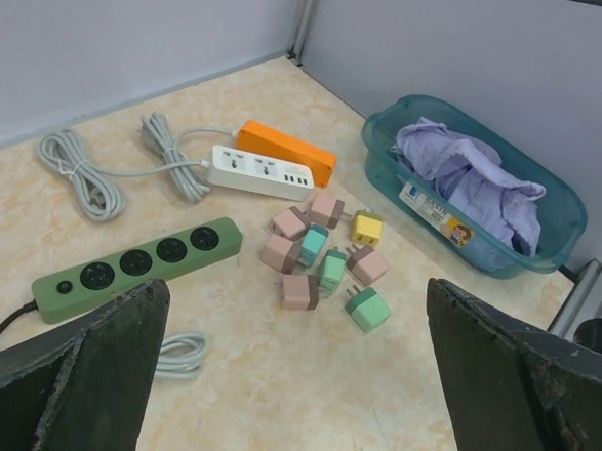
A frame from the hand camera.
**Question:** Given the teal basket at column 572, row 206 and the green power strip at column 136, row 262, return the one closer to the camera. Return JSON.
**Answer:** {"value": "green power strip"}

**Question:** Given the spot at pixel column 282, row 274 and the orange strip at column 287, row 150, return the one closer to the camera. Return JSON.
**Answer:** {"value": "spot at pixel column 282, row 274"}

**Question:** Given the spot at pixel column 296, row 147 and the spot at pixel column 1, row 439, return the one closer to the camera. Return JSON.
**Answer:** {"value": "spot at pixel column 1, row 439"}

